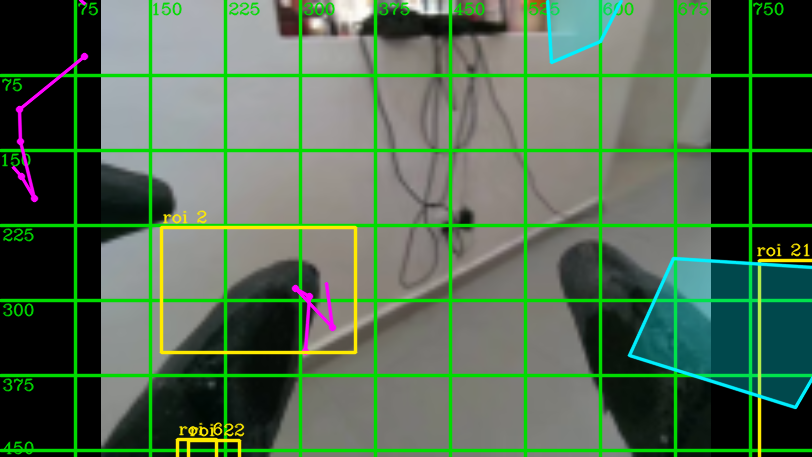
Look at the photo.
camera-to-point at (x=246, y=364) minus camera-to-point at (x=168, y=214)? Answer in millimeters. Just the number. -77
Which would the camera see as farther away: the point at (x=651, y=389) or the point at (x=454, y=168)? point at (x=454, y=168)
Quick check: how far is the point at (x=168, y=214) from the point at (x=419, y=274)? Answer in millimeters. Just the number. 981
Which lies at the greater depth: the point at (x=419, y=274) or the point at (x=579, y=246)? point at (x=419, y=274)
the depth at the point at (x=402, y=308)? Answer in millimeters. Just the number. 1098
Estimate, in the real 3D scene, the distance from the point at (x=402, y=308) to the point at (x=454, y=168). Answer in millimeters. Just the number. 417
